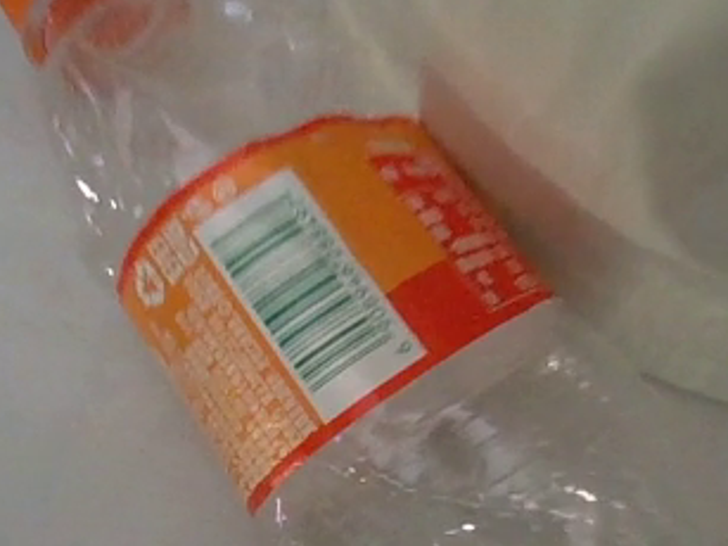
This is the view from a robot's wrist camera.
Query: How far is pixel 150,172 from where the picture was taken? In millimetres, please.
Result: Roughly 142 mm.
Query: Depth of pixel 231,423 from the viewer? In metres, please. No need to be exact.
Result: Estimated at 0.13 m.
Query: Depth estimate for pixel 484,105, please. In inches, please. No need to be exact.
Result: Depth: 5 in.
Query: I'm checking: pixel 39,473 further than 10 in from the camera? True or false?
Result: false
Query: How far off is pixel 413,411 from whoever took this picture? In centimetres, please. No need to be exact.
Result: Maybe 12 cm.
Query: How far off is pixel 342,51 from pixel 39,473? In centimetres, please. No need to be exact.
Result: Around 10 cm.
